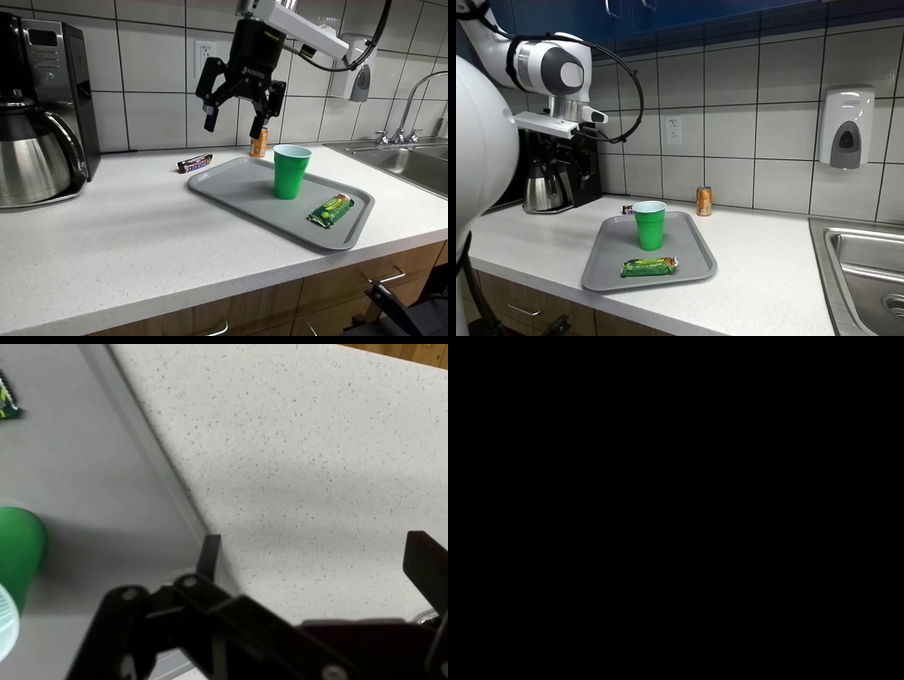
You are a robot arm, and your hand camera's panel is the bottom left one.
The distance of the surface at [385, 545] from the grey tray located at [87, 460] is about 33.5 cm.
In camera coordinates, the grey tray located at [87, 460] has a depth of 31.2 cm.
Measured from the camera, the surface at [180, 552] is 35.6 cm away.
